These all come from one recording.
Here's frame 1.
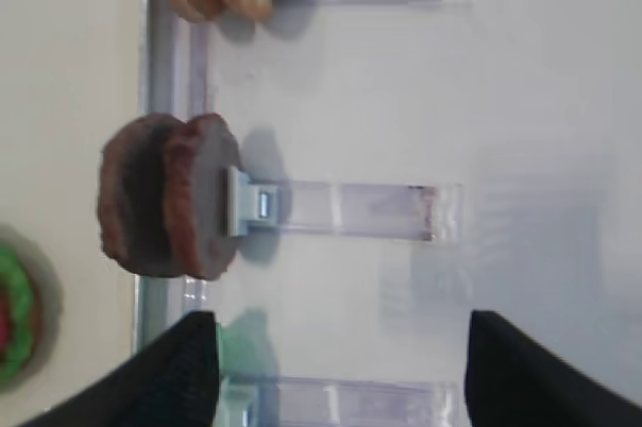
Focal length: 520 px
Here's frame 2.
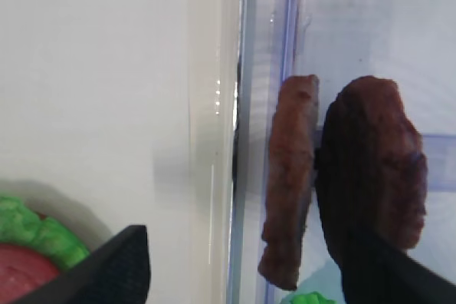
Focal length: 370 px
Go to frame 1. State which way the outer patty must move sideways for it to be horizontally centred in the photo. right
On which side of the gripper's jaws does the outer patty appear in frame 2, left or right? right
